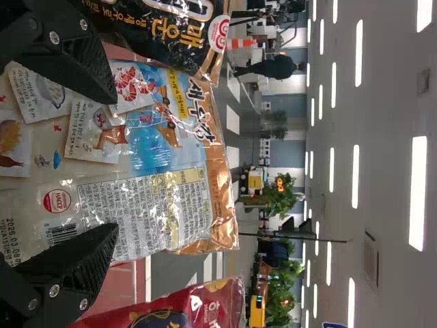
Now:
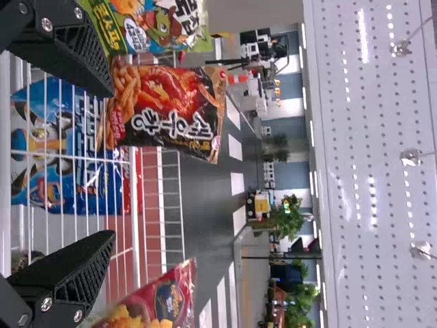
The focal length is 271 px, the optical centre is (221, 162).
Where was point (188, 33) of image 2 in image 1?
out of view
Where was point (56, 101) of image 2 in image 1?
out of view
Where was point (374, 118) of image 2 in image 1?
out of view
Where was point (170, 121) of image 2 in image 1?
out of view
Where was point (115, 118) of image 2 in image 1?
out of view
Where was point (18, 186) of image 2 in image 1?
out of view
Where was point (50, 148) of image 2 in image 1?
out of view
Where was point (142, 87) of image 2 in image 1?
out of view
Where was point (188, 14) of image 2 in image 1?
out of view
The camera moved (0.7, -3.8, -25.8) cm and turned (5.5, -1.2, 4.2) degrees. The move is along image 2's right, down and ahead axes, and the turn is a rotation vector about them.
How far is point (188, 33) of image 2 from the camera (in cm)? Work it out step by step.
In image 1: out of view, so can't triangulate
Estimated depth ≈ 48.5 cm
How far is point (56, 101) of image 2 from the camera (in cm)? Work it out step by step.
In image 1: out of view, so can't triangulate
Estimated depth ≈ 47.3 cm
